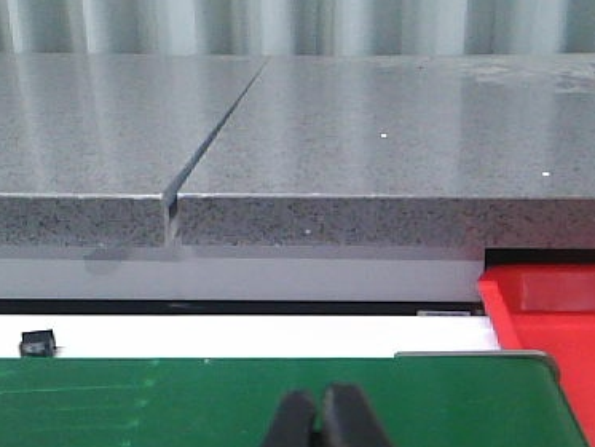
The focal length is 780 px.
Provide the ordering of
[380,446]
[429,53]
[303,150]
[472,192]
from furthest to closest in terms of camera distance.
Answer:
1. [429,53]
2. [303,150]
3. [472,192]
4. [380,446]

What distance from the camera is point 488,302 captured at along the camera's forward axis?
532mm

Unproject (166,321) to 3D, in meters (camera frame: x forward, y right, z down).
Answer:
(0.576, -0.095, 0.072)

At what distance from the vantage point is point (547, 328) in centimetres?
54.6

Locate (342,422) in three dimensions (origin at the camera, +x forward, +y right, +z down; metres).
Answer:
(0.100, 0.006, 0.025)

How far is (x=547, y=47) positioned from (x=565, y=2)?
0.061 meters

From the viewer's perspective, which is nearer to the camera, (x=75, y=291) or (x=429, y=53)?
(x=75, y=291)

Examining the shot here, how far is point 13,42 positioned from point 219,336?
2.524ft

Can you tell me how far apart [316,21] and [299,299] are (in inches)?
26.22

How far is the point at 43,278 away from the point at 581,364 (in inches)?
14.96

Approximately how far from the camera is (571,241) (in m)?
0.530

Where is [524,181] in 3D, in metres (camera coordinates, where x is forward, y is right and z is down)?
(0.555, 0.161, -0.030)

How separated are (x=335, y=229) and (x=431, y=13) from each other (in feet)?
2.113

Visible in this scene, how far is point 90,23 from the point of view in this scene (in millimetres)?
1128

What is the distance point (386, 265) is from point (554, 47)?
647 mm

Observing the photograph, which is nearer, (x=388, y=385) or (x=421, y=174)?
(x=388, y=385)

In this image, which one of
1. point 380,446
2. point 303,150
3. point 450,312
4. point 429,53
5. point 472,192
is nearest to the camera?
point 380,446

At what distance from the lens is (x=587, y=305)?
55.9cm

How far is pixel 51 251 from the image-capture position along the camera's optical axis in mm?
569

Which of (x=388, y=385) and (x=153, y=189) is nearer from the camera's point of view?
(x=388, y=385)

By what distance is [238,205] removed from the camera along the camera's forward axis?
53.8 cm

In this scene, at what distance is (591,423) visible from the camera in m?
0.439

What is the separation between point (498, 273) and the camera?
556 millimetres
